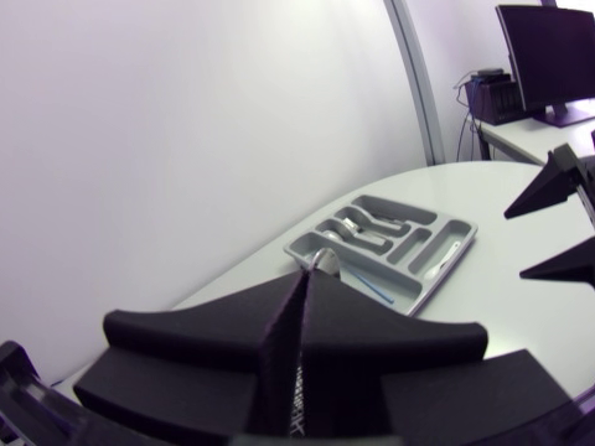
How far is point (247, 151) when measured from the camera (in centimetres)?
76.2

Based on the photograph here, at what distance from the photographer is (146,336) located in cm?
4.0

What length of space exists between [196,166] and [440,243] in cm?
61.6

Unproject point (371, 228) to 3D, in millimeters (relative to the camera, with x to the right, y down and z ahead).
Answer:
(185, 15, 692)

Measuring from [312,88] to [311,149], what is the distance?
7.93 inches

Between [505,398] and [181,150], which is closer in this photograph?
[505,398]

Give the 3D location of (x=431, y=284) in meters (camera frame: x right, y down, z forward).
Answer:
(0.225, 0.108, 0.431)

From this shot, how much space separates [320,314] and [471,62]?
187.5 centimetres

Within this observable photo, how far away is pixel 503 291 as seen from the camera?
0.375 metres

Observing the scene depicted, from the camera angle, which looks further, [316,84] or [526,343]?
[316,84]

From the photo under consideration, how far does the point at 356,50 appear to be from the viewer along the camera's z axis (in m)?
0.887

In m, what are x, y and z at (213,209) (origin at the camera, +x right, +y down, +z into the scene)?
(-0.229, -0.033, 0.744)

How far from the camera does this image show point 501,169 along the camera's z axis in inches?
27.19

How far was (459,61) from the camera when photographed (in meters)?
1.199

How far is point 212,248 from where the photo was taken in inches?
30.11

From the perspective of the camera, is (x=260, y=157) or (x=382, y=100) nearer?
(x=260, y=157)

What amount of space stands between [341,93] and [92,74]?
789 mm

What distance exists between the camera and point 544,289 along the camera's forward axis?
1.079 feet

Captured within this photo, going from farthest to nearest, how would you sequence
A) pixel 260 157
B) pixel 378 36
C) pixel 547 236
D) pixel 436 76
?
pixel 436 76 > pixel 378 36 > pixel 260 157 > pixel 547 236

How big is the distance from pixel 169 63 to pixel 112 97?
0.554ft

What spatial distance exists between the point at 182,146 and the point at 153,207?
0.172 meters

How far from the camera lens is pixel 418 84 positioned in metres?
0.777

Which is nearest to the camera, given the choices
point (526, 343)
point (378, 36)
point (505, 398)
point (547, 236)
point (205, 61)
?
point (505, 398)
